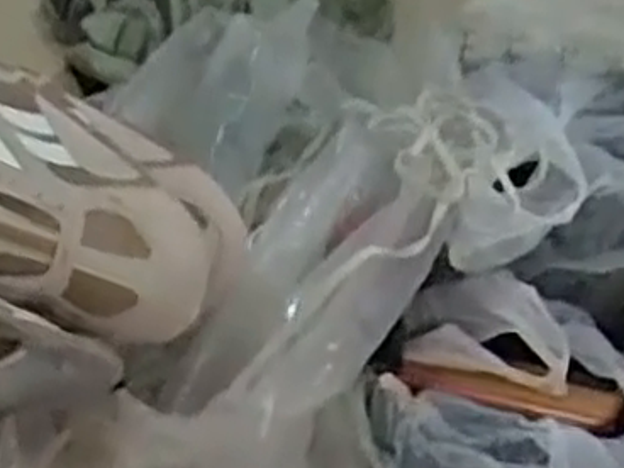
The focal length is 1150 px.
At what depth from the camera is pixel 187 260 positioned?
72.8 cm

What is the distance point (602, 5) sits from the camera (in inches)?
41.76

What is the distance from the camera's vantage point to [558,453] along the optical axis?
783mm

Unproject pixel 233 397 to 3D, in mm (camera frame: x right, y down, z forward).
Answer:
(-49, 102, 714)

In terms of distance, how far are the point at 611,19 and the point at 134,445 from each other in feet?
2.010

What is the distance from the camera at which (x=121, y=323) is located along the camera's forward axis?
71.5 centimetres

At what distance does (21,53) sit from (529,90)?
910 mm

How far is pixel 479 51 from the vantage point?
115.8cm

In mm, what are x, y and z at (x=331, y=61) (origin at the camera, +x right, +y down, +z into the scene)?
(17, -153, 1024)

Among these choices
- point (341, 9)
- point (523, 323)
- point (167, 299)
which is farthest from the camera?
point (341, 9)

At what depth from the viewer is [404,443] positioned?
78.8 cm

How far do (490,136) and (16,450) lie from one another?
1.376 feet

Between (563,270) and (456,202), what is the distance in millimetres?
107

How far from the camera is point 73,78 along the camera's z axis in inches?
46.82

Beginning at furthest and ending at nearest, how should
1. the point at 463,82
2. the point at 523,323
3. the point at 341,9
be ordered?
the point at 341,9, the point at 463,82, the point at 523,323

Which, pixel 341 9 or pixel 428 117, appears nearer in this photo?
pixel 428 117

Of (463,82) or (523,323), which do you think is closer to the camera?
(523,323)

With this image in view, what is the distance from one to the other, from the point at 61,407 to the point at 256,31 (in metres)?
0.444

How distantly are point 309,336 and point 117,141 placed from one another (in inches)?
7.15

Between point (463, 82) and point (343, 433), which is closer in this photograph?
point (343, 433)

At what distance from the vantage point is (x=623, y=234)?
0.887 metres

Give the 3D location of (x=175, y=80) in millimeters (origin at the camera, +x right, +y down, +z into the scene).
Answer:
(-118, -133, 984)

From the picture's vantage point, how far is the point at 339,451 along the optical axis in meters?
0.743
